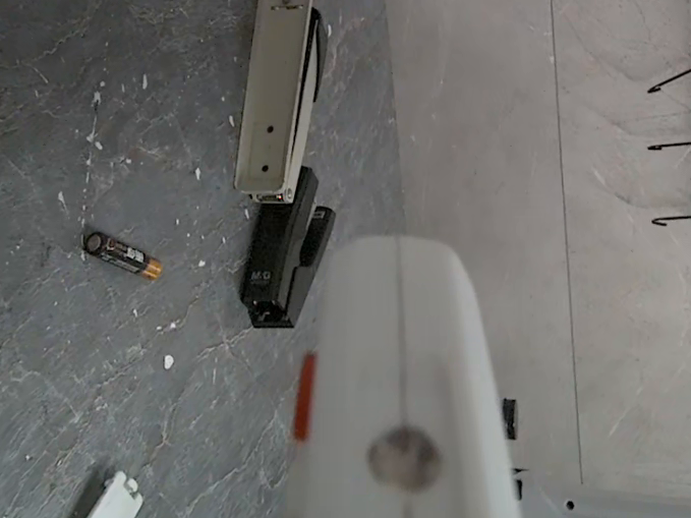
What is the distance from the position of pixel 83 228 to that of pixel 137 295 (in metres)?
0.048

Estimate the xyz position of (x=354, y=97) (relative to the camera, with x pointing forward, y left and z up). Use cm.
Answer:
(64.3, -1.0, 14.8)

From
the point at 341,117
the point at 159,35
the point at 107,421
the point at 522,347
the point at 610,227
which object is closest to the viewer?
the point at 107,421

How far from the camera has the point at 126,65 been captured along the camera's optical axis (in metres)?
0.332

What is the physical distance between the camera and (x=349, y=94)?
0.628 metres

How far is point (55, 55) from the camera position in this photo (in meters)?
0.290

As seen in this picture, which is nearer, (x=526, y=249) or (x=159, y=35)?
(x=159, y=35)

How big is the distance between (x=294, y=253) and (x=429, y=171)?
1.364 ft

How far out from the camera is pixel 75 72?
0.301 meters

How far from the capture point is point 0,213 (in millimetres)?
267

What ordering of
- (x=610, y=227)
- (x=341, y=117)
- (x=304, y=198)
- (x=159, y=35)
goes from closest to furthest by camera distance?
(x=159, y=35) → (x=304, y=198) → (x=341, y=117) → (x=610, y=227)

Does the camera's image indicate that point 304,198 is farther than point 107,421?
Yes

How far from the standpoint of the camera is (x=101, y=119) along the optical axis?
316 mm

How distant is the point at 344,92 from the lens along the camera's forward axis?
0.613 metres

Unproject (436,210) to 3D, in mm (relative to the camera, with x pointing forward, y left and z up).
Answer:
(837, -114, 61)

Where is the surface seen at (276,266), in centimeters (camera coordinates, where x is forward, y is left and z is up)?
(43.7, 4.2, -0.1)

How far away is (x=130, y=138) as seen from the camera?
1.105ft

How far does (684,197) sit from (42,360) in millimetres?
677

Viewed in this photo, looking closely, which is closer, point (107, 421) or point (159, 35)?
point (107, 421)

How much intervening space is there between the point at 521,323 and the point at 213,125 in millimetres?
542

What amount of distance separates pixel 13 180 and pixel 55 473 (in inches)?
4.46

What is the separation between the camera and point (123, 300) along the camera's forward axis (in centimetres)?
33.3

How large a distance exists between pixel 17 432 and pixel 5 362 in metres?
0.027
